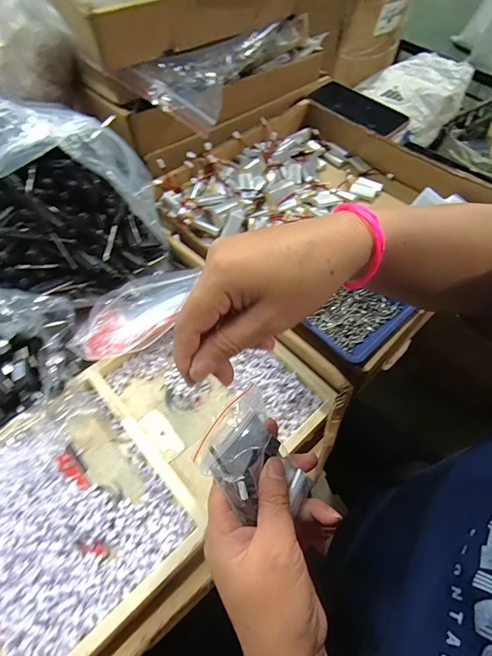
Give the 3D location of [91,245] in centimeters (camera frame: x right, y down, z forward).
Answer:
(-16.9, -9.0, 38.8)

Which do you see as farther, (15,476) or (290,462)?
(15,476)

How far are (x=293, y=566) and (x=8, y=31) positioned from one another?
0.623 m

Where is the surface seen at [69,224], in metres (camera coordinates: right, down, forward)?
(-0.182, -0.107, 0.365)

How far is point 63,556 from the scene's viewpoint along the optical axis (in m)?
0.279

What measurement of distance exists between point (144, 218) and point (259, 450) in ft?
0.896

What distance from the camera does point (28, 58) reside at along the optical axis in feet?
1.481

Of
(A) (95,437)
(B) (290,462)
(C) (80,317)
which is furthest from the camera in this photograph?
(C) (80,317)

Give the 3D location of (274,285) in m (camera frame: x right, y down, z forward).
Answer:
(0.015, -0.022, 0.185)

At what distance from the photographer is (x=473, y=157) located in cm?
119.1

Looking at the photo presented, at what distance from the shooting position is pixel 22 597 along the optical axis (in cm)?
26.0

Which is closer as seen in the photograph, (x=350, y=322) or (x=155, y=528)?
(x=155, y=528)

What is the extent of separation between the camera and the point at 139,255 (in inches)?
15.78

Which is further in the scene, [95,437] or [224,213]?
[224,213]

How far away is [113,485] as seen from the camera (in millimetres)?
313

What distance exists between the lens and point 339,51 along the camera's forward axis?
3.861 ft

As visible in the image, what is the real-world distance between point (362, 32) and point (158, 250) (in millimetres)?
1275

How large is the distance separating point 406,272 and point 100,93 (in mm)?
497

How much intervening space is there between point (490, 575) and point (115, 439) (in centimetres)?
29.5

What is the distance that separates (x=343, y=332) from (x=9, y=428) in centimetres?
34.2

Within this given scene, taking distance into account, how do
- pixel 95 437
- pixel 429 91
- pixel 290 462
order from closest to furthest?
pixel 290 462
pixel 95 437
pixel 429 91

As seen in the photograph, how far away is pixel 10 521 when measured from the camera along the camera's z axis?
29.0 cm

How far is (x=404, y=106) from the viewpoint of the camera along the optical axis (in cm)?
113.7
